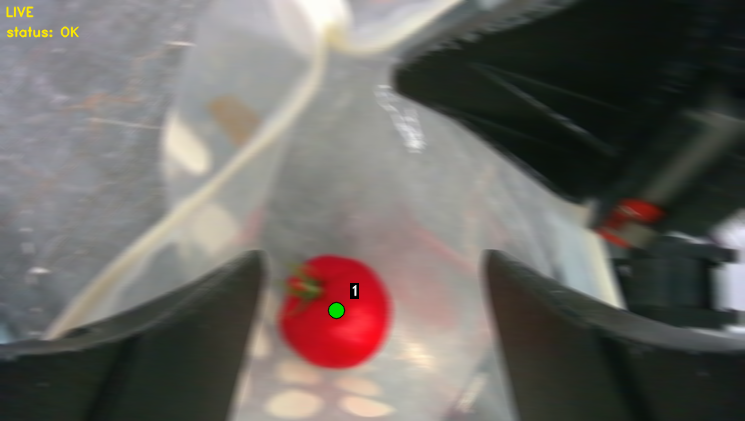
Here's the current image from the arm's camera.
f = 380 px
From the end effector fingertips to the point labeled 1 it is 12 centimetres.
